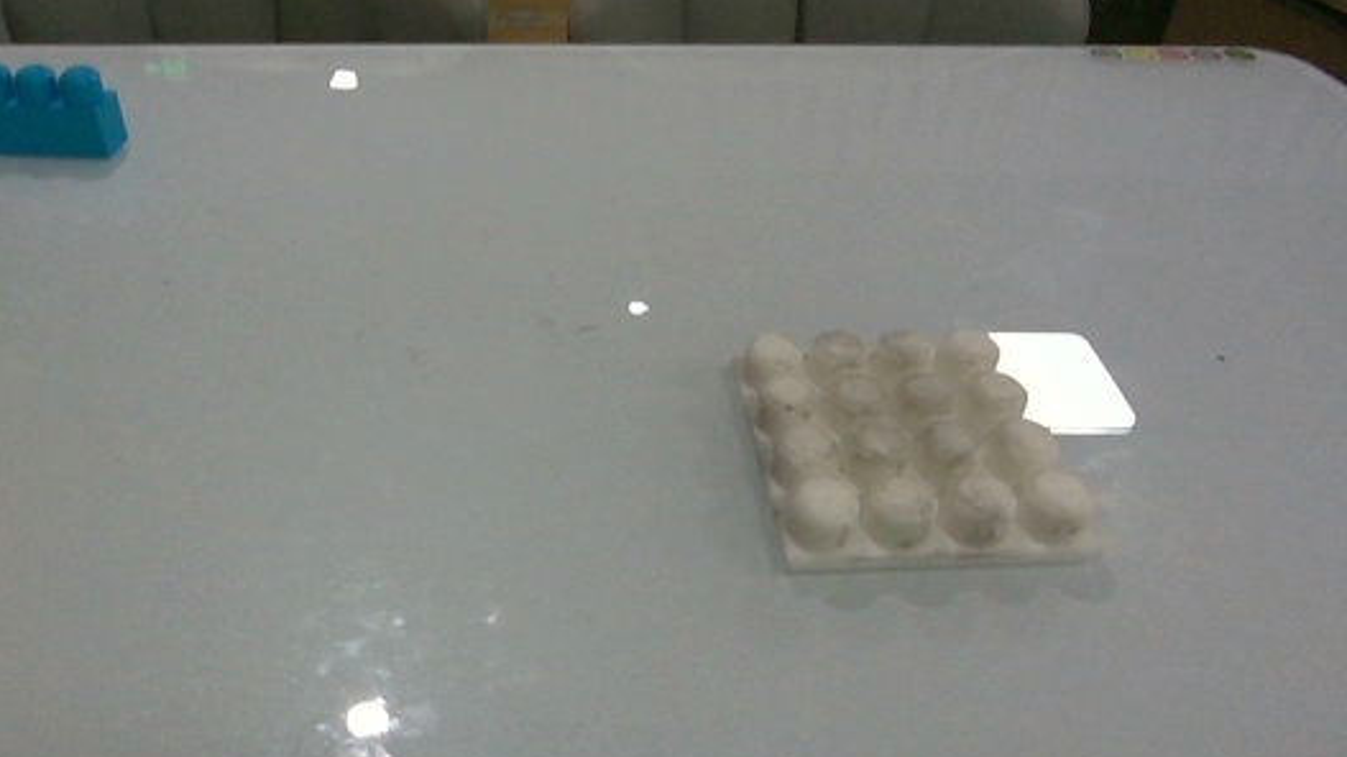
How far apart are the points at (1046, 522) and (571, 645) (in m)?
0.195
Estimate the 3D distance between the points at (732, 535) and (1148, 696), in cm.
16.4
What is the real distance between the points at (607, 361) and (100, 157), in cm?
40.2
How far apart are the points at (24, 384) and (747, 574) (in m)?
0.364
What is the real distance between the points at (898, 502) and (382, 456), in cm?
22.4
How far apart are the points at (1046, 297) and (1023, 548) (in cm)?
22.0
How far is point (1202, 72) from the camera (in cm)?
87.9
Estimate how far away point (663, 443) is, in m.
0.498
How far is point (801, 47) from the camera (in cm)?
104.0
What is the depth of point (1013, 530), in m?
0.397
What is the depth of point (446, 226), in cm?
66.1
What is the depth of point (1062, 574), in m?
0.405
